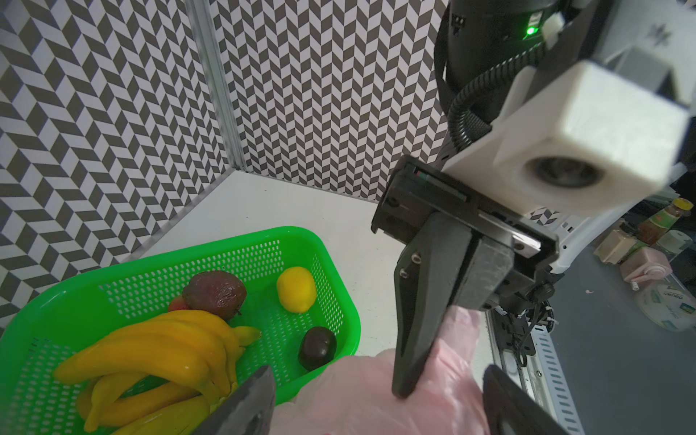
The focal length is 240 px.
1. Which way to the dark brown round fruit at (214, 292) from the tool tip, left or right?
Left
2. Which way to the lemon at (295, 286) from the tool tip, left or right?
Left
